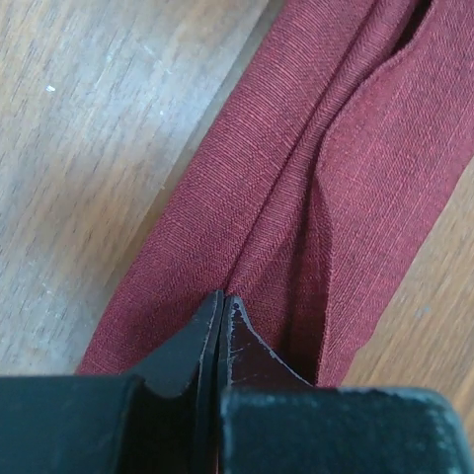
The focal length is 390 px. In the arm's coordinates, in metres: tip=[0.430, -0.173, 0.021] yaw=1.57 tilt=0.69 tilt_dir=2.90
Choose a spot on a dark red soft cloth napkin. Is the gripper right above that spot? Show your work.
Dark red soft cloth napkin: at (310, 197)
Going straight down, the gripper lands at: (221, 298)
Error right in the image ≈ 0.031 m
Error up in the image ≈ 0.041 m
Image right, in the arm's axes = (cos(yaw), sin(yaw)) = (cos(1.57), sin(1.57)) = (0.001, 1.000)
Image up, in the arm's axes = (-sin(yaw), cos(yaw)) = (-1.000, 0.001)
Move = error right × image right + error up × image up = 0.031 × (0.001, 1.000) + 0.041 × (-1.000, 0.001) = (-0.041, 0.031) m
Target = tip + move = (0.430, -0.173) + (-0.041, 0.031) = (0.389, -0.142) m
Length of the move = √((-0.041)² + 0.031²) = 0.051 m
Lined up (within 0.02 m)? 0.051 ≥ 0.02, so no
